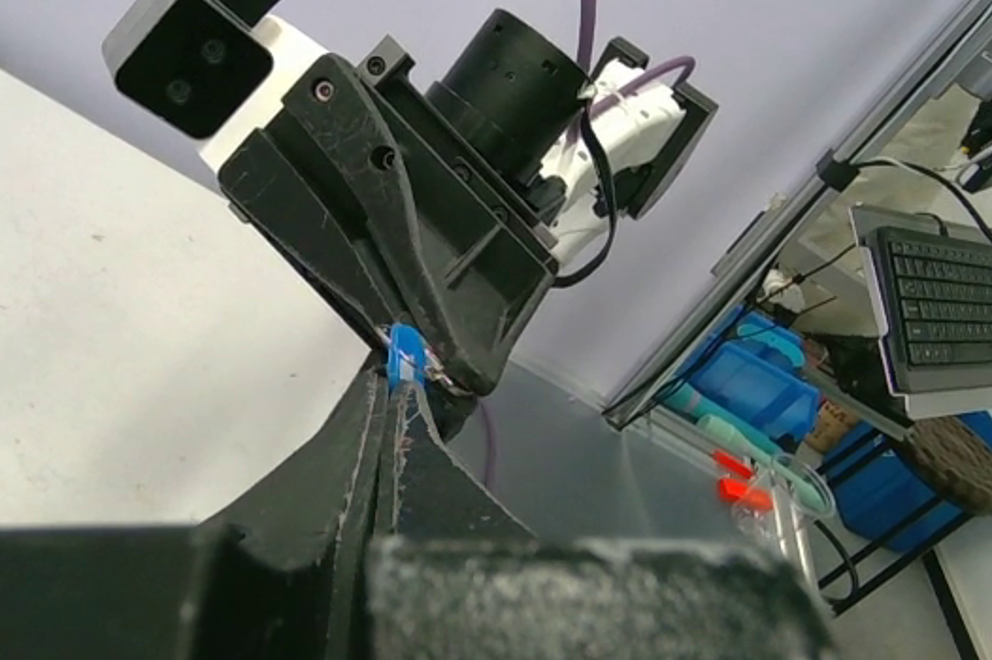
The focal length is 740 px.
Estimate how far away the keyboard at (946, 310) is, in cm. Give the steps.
True span ~ 14.7 cm
Edges: (941, 237), (953, 389)
Span in pixels = sqrt((953 - 941)**2 + (389 - 237)**2) = 152 px
Depth = focal length * true span / span in pixels = 740 * 14.7 / 152 = 71.6 cm
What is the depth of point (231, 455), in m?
0.667
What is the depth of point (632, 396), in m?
0.936
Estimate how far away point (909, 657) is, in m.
2.134
